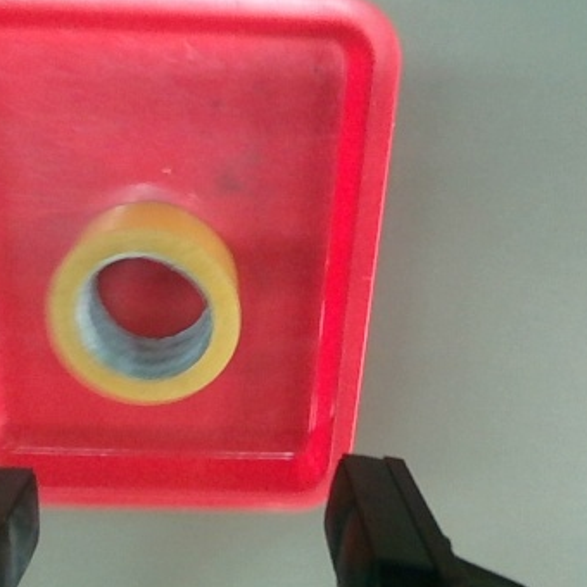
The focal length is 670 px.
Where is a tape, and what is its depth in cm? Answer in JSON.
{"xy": [128, 366], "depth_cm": 41.3}
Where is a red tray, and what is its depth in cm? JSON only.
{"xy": [63, 102], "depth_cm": 38.6}
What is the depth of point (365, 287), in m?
0.403
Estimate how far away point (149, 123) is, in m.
0.392
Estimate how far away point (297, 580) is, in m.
0.525
